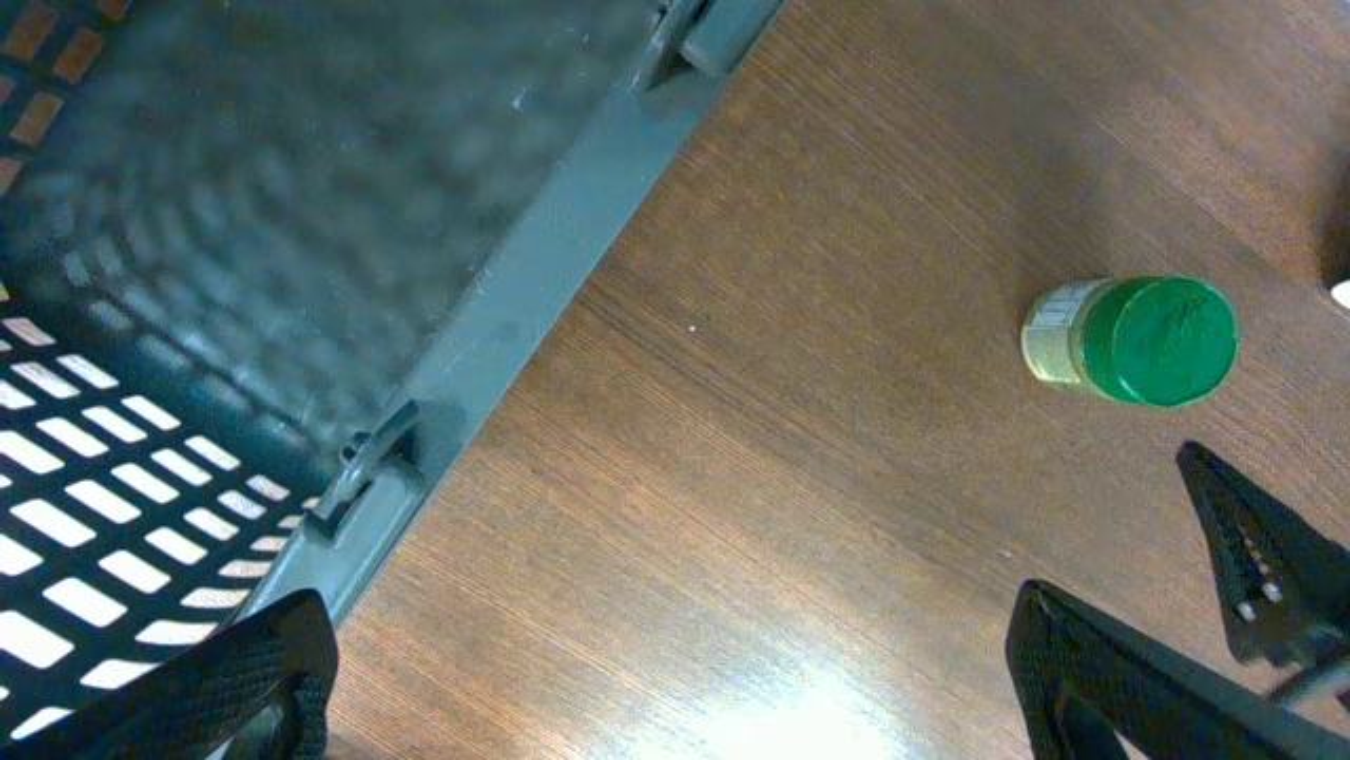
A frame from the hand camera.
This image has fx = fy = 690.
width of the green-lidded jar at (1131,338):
6.2cm
